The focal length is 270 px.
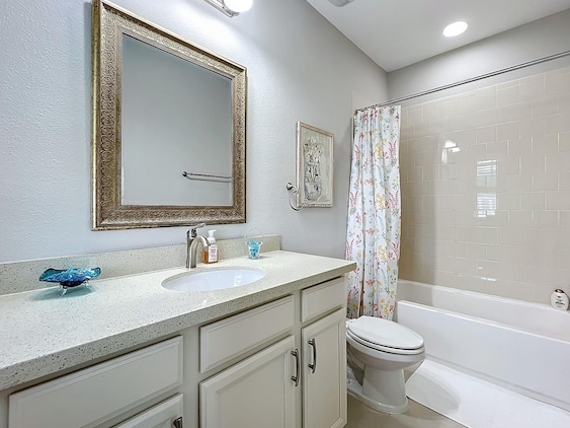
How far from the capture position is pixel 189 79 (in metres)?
1.28

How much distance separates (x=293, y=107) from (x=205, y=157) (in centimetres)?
76

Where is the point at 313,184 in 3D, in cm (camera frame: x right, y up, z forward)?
(20, 22, 195)

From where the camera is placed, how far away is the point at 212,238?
4.28 ft

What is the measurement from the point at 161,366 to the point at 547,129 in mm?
2853

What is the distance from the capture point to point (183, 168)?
128 centimetres

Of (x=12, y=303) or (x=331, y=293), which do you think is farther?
(x=331, y=293)

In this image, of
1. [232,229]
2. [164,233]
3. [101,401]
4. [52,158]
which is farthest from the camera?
[232,229]

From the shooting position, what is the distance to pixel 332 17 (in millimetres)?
2033

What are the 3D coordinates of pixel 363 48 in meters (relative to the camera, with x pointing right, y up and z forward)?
(0.71, 1.50, 2.42)

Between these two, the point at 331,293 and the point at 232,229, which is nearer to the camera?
the point at 331,293

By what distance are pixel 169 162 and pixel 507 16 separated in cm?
264

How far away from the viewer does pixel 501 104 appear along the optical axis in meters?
2.24

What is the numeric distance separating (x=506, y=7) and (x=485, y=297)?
2.19m

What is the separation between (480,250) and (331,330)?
1.85 meters

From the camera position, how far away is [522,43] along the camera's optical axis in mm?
2127

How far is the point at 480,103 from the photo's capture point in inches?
92.0

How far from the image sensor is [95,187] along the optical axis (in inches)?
39.2

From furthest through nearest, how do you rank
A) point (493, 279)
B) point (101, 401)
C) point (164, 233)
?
point (493, 279)
point (164, 233)
point (101, 401)

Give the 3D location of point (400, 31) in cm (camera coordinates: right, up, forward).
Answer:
(94, 149, 218)

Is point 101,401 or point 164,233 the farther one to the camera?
point 164,233

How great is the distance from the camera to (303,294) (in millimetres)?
1084

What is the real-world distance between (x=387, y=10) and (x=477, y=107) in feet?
3.80
